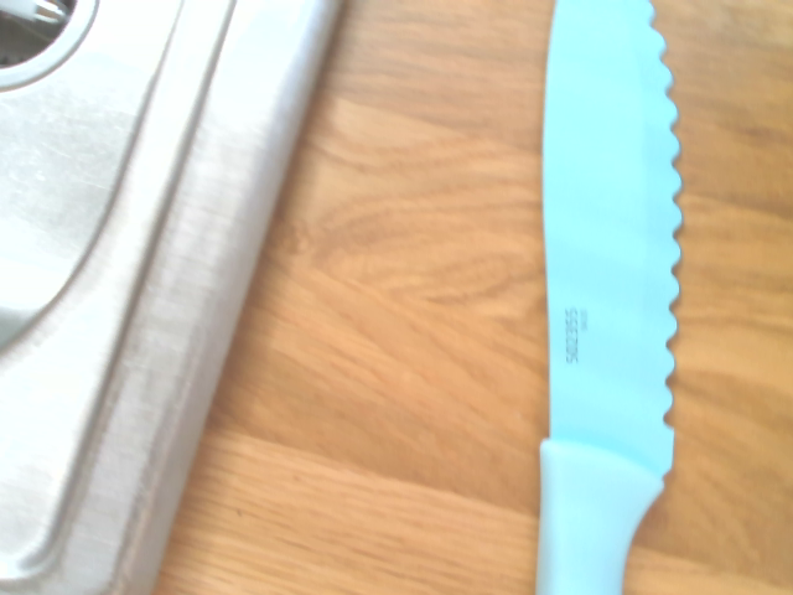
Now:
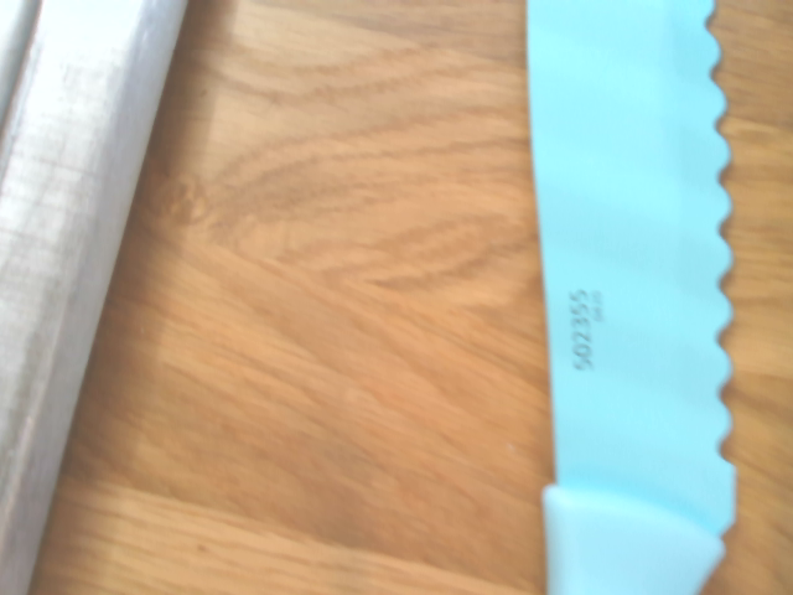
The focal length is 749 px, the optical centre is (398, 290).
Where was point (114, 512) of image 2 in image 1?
[235, 452]
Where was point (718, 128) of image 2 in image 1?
[675, 200]
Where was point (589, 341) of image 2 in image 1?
[576, 344]
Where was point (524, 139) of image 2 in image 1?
[538, 203]
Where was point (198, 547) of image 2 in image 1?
[296, 478]
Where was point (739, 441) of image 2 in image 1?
[679, 416]
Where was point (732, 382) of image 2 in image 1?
[676, 375]
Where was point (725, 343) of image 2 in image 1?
[672, 349]
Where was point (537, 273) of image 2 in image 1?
[542, 296]
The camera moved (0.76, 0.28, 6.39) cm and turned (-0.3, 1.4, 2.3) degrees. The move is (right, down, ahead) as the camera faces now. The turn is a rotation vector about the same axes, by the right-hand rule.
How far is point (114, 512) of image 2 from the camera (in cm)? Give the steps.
Same point in image 1: (235, 452)
Lens distortion: small
With the camera's turn undone = (235, 452) rotated by (0.3, -1.4, -2.3) degrees = (223, 456)
Disparity in x = 223 - 114 = 109 px
Pixels from centre = 223 - 398 = -175 px
Depth = (focal length * move right - pixels from centre * move ahead) / disparity = (749 * 0.76 - (-175) * 6.39) / 109 = (569.24 - (-1118.25)) / 109 = 1687.49 / 109 = 15.5 cm
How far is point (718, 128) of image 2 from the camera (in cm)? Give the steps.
Same point in image 1: (675, 200)
Lens distortion: small
With the camera's turn undone = (675, 200) rotated by (0.3, -1.4, -2.3) degrees = (651, 186)
Disparity in x = 651 - 718 = -67 px
Pixels from centre = 651 - 398 = 253 px
Depth = (focal length * move right - pixels from centre * move ahead) / disparity = (749 * 0.76 - 253 * 6.39) / (-67) = (569.24 - 1616.67) / (-67) = -1047.43 / (-67) = 15.6 cm
